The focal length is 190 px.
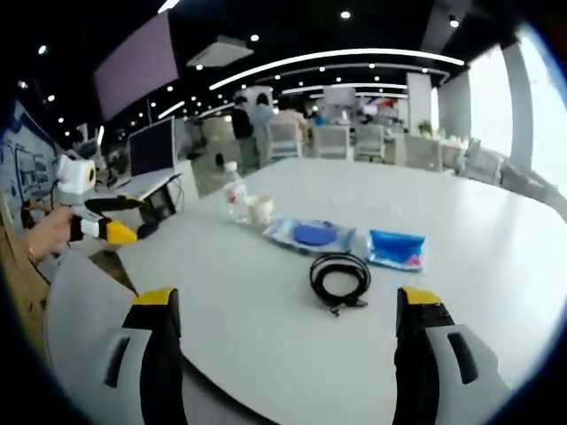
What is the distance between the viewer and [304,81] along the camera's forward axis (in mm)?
4971

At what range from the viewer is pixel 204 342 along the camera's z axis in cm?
21.7

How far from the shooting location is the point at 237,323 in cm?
25.3

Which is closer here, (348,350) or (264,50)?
(348,350)

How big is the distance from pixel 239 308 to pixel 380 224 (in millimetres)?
400

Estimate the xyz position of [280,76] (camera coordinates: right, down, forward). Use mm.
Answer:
(-196, -3986, 4644)

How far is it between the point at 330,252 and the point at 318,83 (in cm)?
628.5

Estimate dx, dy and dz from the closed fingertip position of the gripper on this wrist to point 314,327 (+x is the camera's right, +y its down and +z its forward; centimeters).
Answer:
(3.0, 12.1, 11.2)

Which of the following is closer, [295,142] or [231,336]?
[231,336]

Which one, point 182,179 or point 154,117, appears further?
point 154,117

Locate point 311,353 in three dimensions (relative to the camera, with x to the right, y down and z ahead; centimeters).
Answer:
(3.3, 19.7, 20.0)

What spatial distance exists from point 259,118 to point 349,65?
10.767ft

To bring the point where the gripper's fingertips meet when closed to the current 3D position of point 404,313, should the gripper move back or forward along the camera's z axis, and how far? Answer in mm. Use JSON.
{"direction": "back", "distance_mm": 55}

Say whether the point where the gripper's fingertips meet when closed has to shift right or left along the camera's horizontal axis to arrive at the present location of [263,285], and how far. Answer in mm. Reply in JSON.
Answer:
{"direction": "left", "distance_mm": 55}

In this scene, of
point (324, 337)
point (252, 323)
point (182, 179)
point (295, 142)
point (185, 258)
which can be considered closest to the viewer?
point (324, 337)

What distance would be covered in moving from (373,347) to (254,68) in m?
5.109

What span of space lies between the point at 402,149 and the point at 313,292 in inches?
117.67

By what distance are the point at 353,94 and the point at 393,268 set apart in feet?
11.285

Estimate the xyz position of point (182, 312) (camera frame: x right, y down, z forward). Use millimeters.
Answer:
(-191, 188, 267)

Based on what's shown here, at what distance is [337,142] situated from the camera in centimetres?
236.5

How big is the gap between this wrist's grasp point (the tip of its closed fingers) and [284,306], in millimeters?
186

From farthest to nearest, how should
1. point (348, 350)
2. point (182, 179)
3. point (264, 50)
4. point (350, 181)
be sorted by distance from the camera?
point (264, 50), point (182, 179), point (350, 181), point (348, 350)

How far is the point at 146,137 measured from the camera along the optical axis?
64.5 centimetres

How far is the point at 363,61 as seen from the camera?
346.7 cm

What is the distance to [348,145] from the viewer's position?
2.311 metres

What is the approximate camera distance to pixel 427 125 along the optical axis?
241.6 centimetres

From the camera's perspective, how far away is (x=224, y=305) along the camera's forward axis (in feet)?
0.936
